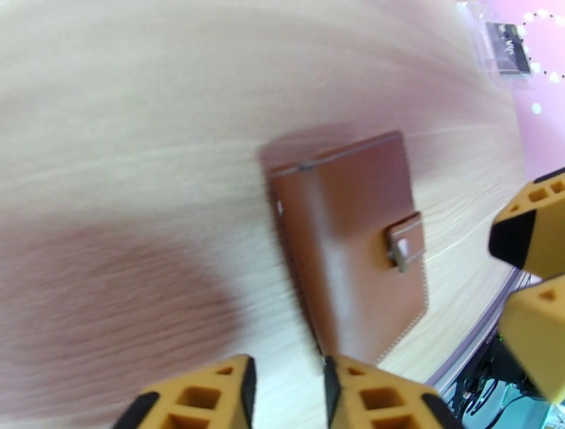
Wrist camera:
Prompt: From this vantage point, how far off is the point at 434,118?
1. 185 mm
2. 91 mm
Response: 1. 185 mm

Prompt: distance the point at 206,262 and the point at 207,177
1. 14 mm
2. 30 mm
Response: 2. 30 mm

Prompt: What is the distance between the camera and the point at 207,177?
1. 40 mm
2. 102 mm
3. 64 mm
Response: 2. 102 mm

